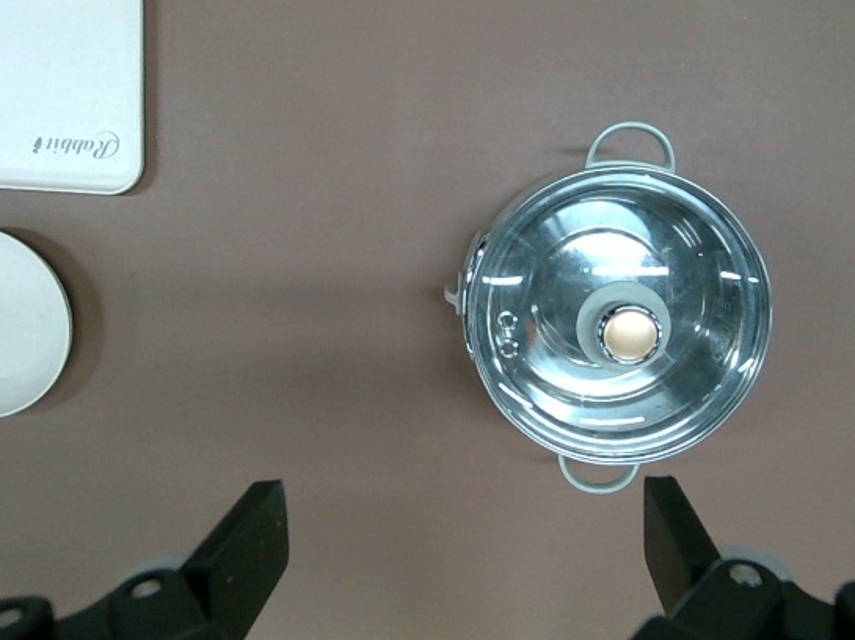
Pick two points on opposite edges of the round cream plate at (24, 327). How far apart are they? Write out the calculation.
Actual size ~ 15.2 cm
Edge pixels: (36, 253), (36, 400)
Size in pixels = 400 - 253 = 147 px
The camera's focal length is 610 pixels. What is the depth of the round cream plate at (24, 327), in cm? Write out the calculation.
Distance = focal length * actual size / size in pixels = 610 * 15.2 / 147 = 63.1 cm
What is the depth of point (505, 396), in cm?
49.9
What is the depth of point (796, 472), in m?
0.626
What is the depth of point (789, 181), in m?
0.593
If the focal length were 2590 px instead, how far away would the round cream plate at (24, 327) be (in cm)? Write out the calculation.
Distance = focal length * actual size / size in pixels = 2590 * 15.2 / 147 = 267.8 cm
